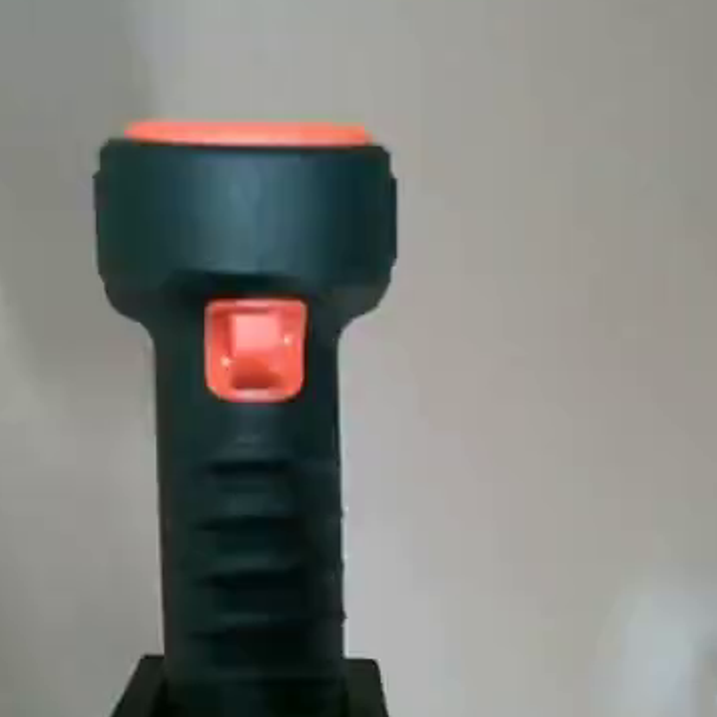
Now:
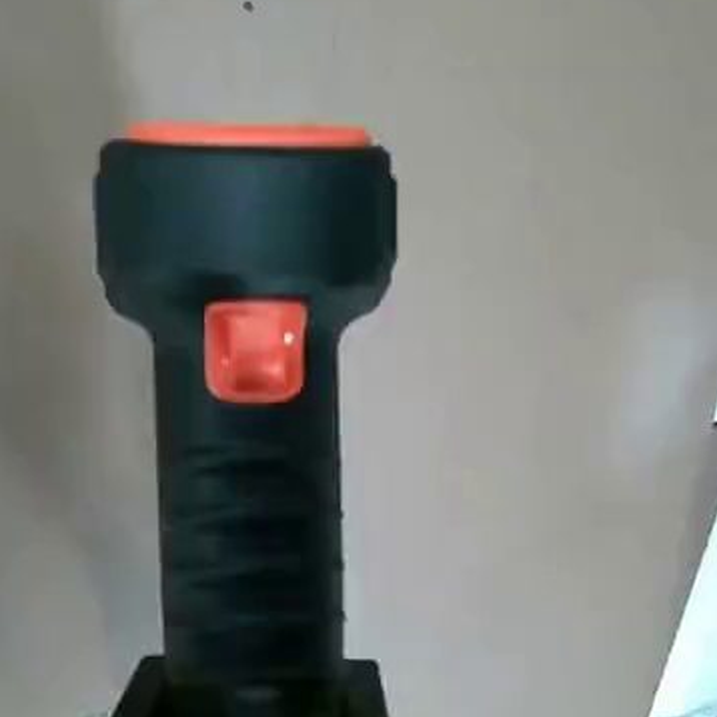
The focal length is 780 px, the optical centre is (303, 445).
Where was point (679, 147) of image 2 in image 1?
[644, 465]
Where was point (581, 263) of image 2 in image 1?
[570, 565]
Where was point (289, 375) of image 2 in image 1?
moved
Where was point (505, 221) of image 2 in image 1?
[493, 535]
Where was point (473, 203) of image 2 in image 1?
[462, 522]
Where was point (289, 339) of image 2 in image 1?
moved
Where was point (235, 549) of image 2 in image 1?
moved
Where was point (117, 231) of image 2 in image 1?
on the gripper
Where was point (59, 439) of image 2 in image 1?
out of view
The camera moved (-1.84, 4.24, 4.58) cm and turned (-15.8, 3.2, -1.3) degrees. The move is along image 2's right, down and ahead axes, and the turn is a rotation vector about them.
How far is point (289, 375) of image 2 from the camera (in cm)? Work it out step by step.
Same point in image 1: it moved, so can't triangulate
Depth by eye ≈ 11.7 cm
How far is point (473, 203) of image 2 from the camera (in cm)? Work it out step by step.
Same point in image 1: (462, 522)
Lens distortion: small
Corrected for the turn = (462, 522) rotated by (15.8, -3.2, 1.3) degrees = (419, 309)
Disparity in y = 309 - 203 = 106 px
Pixels from centre = 309 - 445 = -136 px
Depth = (focal length · move down - pixels from centre · move ahead) / disparity = (780 · 4.24 - (-136) · 4.58) / 106 = (3307.2 - (-622.88)) / 106 = 3930.08 / 106 = 37.1 cm
